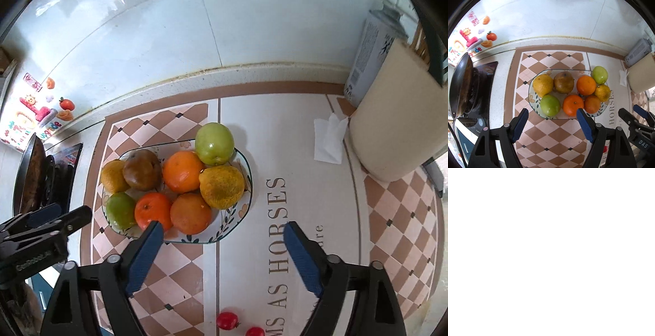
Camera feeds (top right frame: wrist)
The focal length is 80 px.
[INFO] the brown fruit near (563,82) depth estimate: 8 inches
[INFO] grip width for the brown fruit near (563,82): 2 inches
